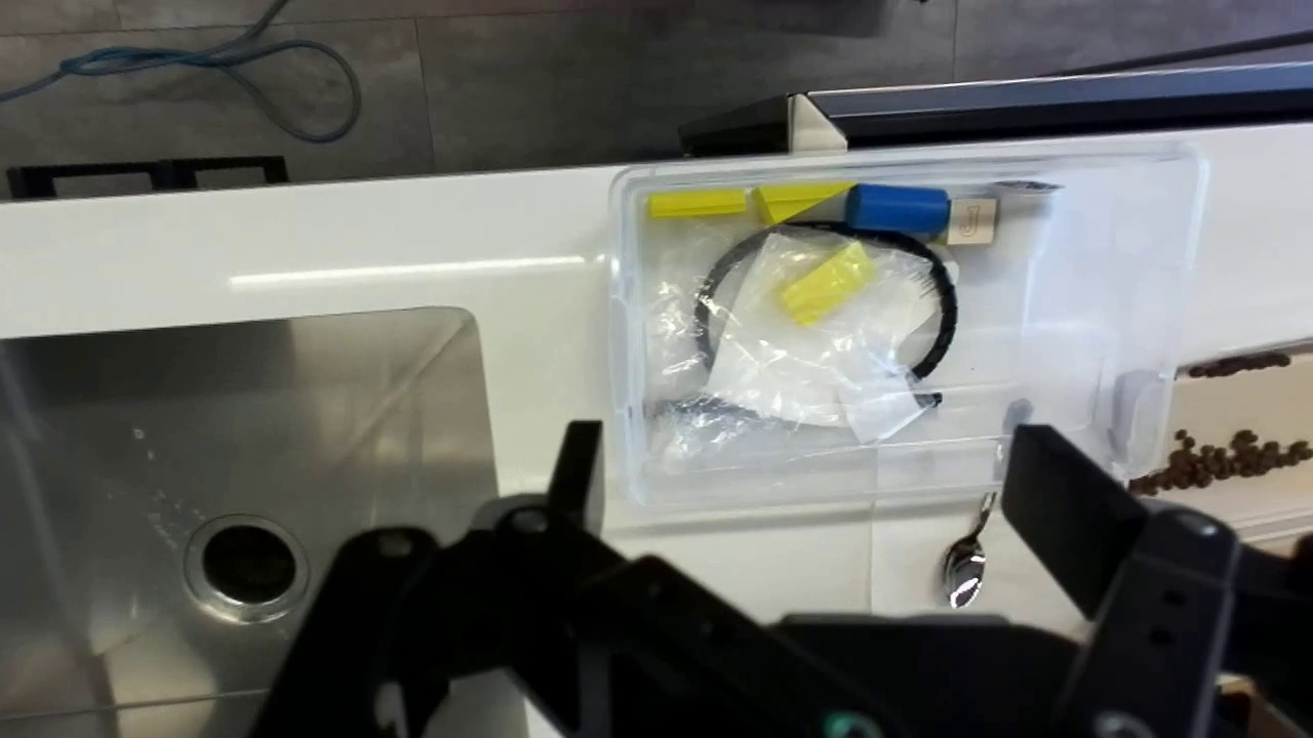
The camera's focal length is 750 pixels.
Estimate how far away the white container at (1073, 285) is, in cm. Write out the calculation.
Actual span ≈ 25.6 cm
Opposite edges: (902, 149), (920, 497)
Span in pixels = √((920 − 902)² + (497 − 149)²) = 348 px
Distance = focal length × actual span / span in pixels = 750 × 25.6 / 348 = 55.2 cm
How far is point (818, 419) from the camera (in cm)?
53.3
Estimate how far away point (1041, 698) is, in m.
0.083
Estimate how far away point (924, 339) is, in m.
0.542
